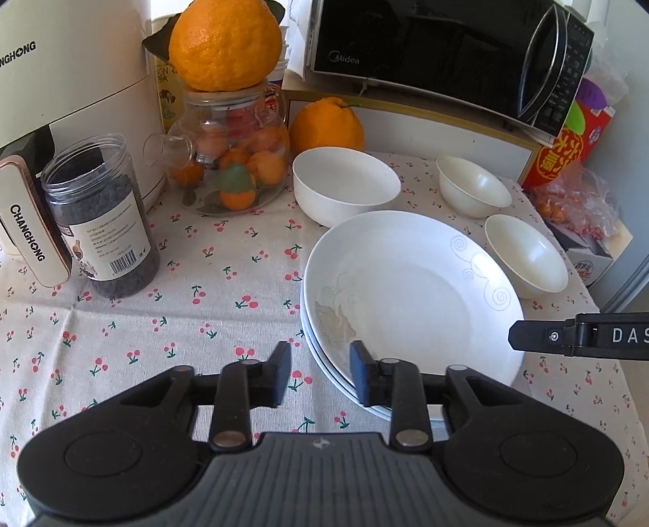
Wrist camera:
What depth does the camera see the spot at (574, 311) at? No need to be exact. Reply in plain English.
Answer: Judging by eye, the spot at (574, 311) is 283 millimeters from the camera.
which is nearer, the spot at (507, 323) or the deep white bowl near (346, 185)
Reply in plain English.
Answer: Of the spot at (507, 323) and the deep white bowl near (346, 185), the lower depth value goes to the spot at (507, 323).
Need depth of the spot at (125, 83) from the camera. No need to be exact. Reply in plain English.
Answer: The scene depth at the spot at (125, 83) is 184 millimeters.
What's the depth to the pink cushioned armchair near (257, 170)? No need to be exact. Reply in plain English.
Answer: This image doesn't seem to have a pink cushioned armchair in it.
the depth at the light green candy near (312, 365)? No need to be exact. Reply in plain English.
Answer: The camera can't see the light green candy from here.
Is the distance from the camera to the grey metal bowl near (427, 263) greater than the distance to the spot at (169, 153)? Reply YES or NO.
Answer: This photo doesn't show any grey metal bowl.
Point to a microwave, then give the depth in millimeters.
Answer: (447, 48), 316 millimeters
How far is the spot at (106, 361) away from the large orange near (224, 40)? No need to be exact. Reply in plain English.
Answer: A string stretched from the spot at (106, 361) to the large orange near (224, 40) would measure 249 millimeters.
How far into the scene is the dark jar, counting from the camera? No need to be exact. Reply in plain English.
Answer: Measured from the camera, the dark jar is 163 millimeters away.
